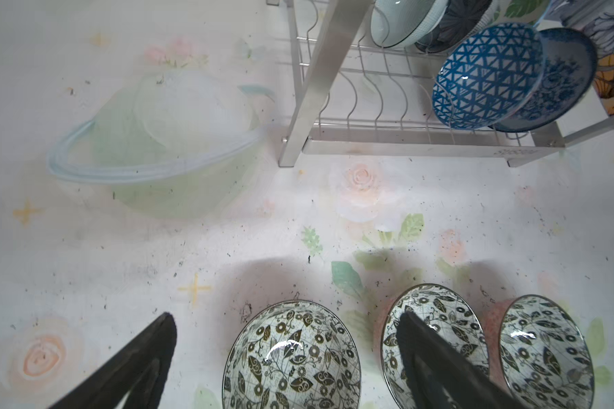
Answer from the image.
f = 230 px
(1) For someone facing the lens head-on, which arm, right or left, would have to reach across their body to touch the blue floral bowl @ column 488, row 77?
Solution: right
(2) Which vertical rule-of-thirds line is the blue floral bowl @ column 488, row 77 farther from: right or left?
Solution: left
